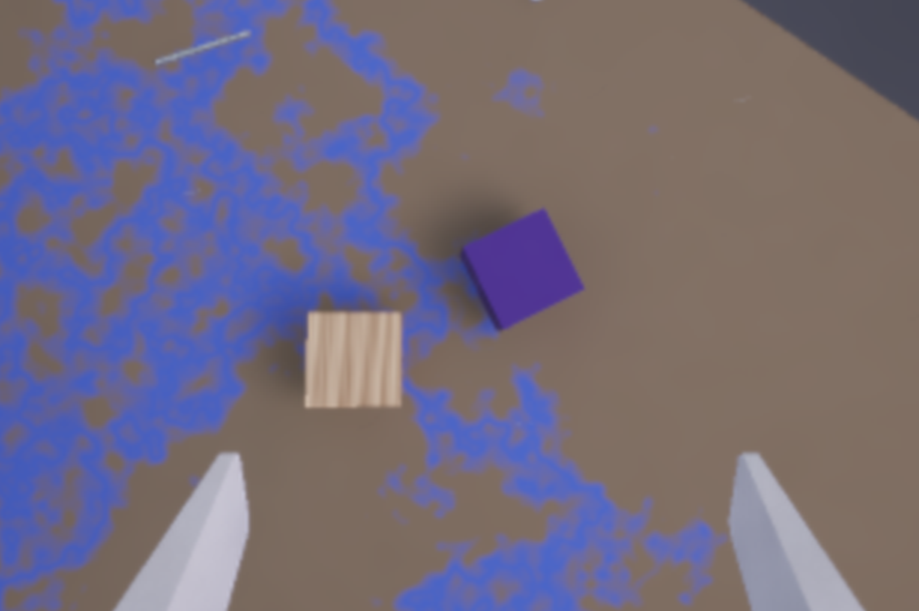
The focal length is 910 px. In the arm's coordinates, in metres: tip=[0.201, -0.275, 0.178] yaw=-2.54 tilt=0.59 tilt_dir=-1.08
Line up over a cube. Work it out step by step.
Cube: at (522, 271)
Where the gripper would land: (446, 397)
Gap right in the picture ~ 0.027 m
Gap up in the picture ~ 0.048 m
Picture right, in the arm's axes = (cos(yaw), sin(yaw)) = (cos(-2.54), sin(-2.54)) = (-0.824, -0.566)
Picture up, in the arm's axes = (-sin(yaw), cos(yaw)) = (0.566, -0.824)
Move = gap right * picture right + gap up * picture up = 0.027 * (-0.824, -0.566) + 0.048 * (0.566, -0.824) = (0.005, -0.055) m
New position = tip + move = (0.201, -0.275) + (0.005, -0.055) = (0.206, -0.330) m
Distance to move = sqrt(0.005**2 + (-0.055)**2) = 0.055 m
Lined up before moving (within 0.02 m)? 0.055 >= 0.02, so no
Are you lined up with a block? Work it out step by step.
Block: at (354, 360)
Where the gripper would land: (446, 397)
Gap right in the picture ~ -0.034 m
Gap up in the picture ~ 0.015 m
Picture right, in the arm's axes = (cos(yaw), sin(yaw)) = (cos(-2.54), sin(-2.54)) = (-0.824, -0.566)
Picture up, in the arm's axes = (-sin(yaw), cos(yaw)) = (0.566, -0.824)
Move = gap right * picture right + gap up * picture up = -0.034 * (-0.824, -0.566) + 0.015 * (0.566, -0.824) = (0.037, 0.007) m
New position = tip + move = (0.201, -0.275) + (0.037, 0.007) = (0.238, -0.268) m
Distance to move = sqrt(0.037**2 + 0.007**2) = 0.038 m
Lined up (within 0.02 m)? 0.038 >= 0.02, so no
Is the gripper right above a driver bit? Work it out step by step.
Driver bit: at (205, 49)
Where the gripper would land: (446, 397)
Gap right in the picture ~ -0.101 m
Gap up in the picture ~ 0.141 m
Picture right, in the arm's axes = (cos(yaw), sin(yaw)) = (cos(-2.54), sin(-2.54)) = (-0.824, -0.566)
Picture up, in the arm's axes = (-sin(yaw), cos(yaw)) = (0.566, -0.824)
Move = gap right * picture right + gap up * picture up = -0.101 * (-0.824, -0.566) + 0.141 * (0.566, -0.824) = (0.163, -0.059) m
New position = tip + move = (0.201, -0.275) + (0.163, -0.059) = (0.364, -0.334) m
Distance to move = sqrt(0.163**2 + (-0.059)**2) = 0.173 m
Lined up (within 0.02 m)? 0.173 >= 0.02, so no
